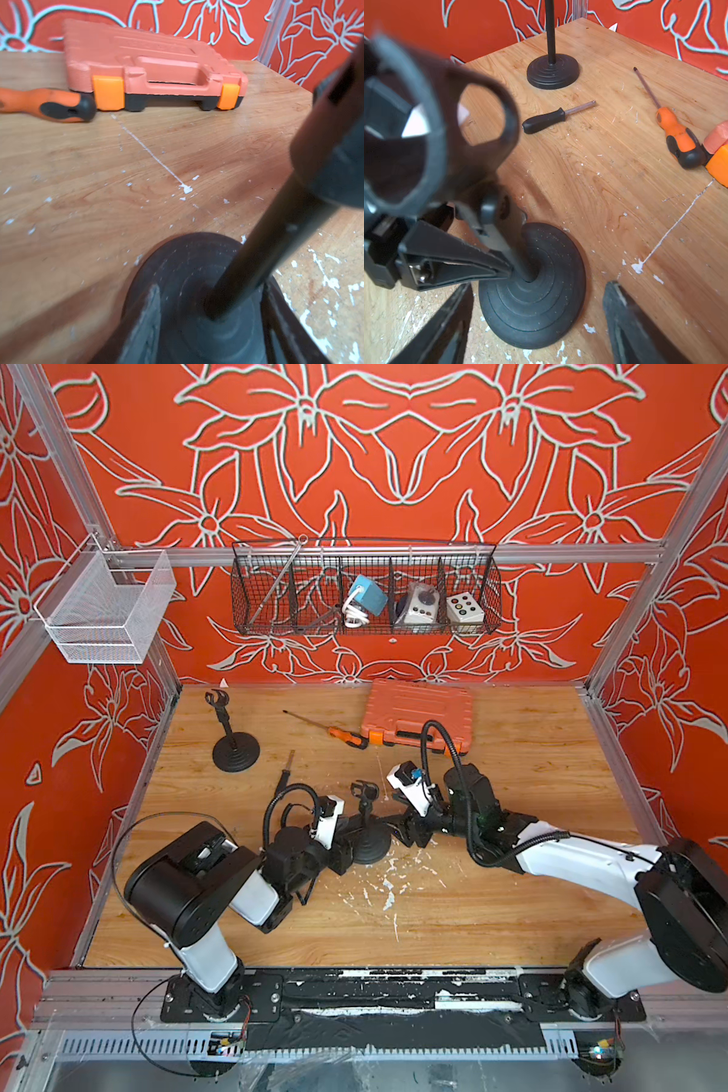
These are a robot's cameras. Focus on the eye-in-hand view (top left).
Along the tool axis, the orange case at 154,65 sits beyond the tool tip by 27 centimeters.
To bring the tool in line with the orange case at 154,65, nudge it left.
